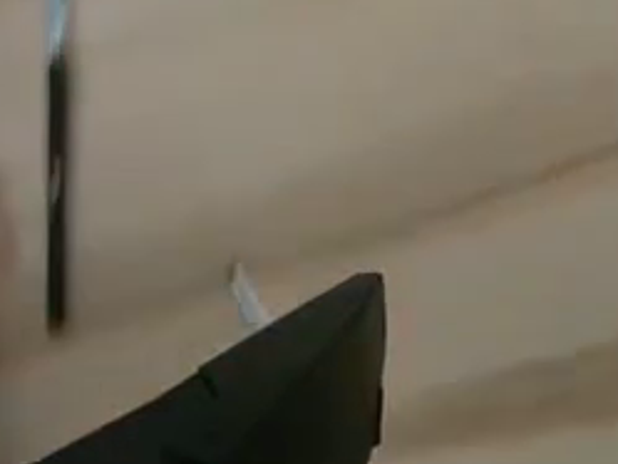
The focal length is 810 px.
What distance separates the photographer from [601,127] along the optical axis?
0.835 feet

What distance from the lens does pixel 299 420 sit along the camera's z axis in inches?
2.97

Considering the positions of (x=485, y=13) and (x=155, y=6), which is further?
(x=155, y=6)

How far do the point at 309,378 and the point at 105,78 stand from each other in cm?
29.1

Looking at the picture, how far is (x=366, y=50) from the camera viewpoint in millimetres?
295

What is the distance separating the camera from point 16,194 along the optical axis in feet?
1.199

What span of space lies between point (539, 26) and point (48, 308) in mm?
224

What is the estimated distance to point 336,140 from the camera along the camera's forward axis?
300 millimetres

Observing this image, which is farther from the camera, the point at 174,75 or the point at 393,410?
the point at 174,75

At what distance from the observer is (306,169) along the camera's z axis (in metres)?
0.305

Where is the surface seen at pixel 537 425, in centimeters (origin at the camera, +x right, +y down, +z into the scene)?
(7.6, 6.5, 26.4)

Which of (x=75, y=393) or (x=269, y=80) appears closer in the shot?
(x=269, y=80)

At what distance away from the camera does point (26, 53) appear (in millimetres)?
366

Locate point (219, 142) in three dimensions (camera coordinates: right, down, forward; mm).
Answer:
(-32, -35, 322)

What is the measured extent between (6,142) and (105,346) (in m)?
0.097

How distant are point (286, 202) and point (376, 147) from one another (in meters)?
0.040

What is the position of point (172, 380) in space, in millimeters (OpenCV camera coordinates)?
(-48, 55, 329)

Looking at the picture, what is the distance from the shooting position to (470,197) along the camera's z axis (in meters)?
0.276

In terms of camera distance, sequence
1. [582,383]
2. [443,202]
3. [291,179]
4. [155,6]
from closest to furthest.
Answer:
[582,383], [443,202], [291,179], [155,6]

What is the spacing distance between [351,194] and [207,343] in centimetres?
8.0

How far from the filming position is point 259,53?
12.40 inches

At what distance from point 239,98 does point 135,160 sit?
0.167ft

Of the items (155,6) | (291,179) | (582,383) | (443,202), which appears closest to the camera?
(582,383)
